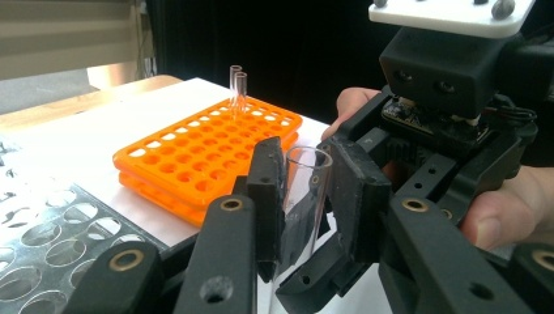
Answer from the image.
From the lens, the orange rack near x=203, y=157 is about 310 mm away.
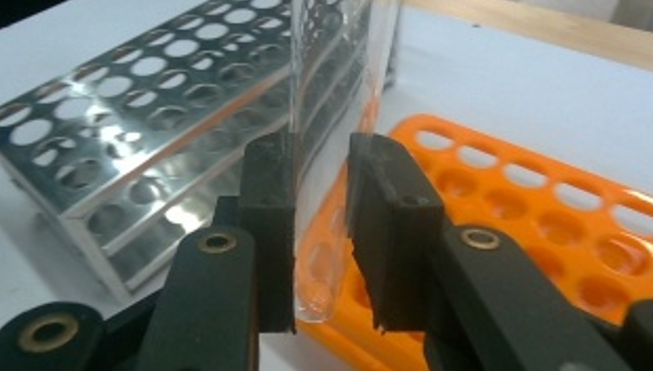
From the lens, point x=563, y=3 is about 1867 mm away.
